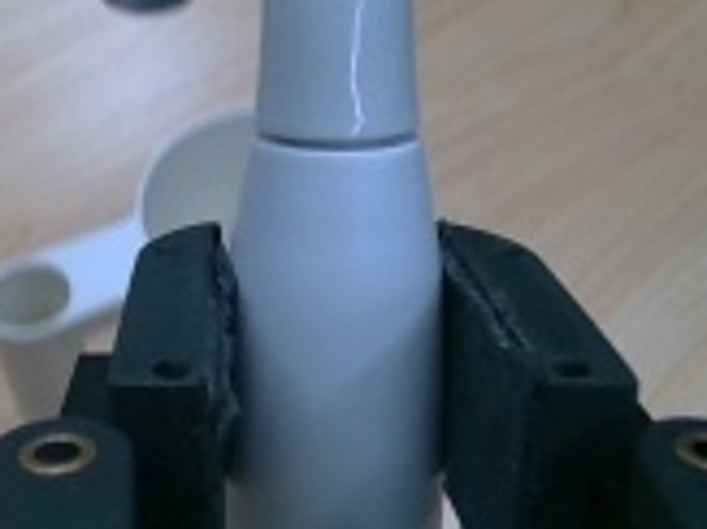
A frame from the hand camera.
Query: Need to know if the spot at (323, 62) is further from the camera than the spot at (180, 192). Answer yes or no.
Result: No
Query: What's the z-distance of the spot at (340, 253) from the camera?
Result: Approximately 4 inches
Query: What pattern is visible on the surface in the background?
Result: The surface in the background has a light wood-grain pattern.
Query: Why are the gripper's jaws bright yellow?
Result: The gripper's jaws are not bright yellow; they are dark, nearly black.
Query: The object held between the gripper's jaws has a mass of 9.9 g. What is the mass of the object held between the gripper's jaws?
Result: The object held between the jaws has a mass of 9.9 g.
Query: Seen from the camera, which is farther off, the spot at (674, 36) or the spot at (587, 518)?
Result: The spot at (674, 36)
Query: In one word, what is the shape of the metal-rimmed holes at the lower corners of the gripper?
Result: Round
